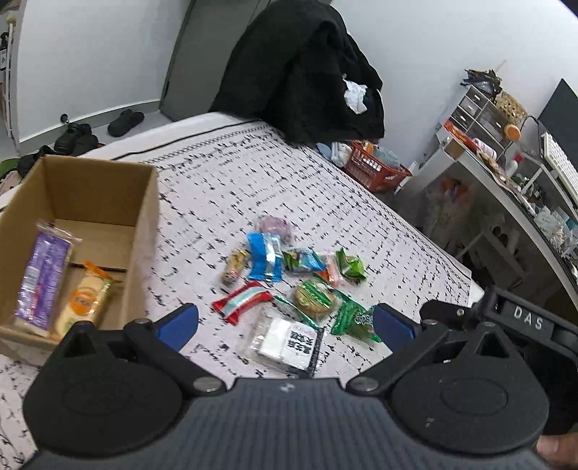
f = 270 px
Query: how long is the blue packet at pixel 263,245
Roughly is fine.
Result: about 6 cm
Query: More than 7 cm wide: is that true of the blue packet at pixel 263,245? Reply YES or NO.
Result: NO
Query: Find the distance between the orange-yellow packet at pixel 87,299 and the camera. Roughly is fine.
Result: about 20 cm
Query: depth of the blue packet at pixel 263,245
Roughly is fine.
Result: about 35 cm
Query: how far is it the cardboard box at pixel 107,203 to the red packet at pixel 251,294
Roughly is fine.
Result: about 20 cm
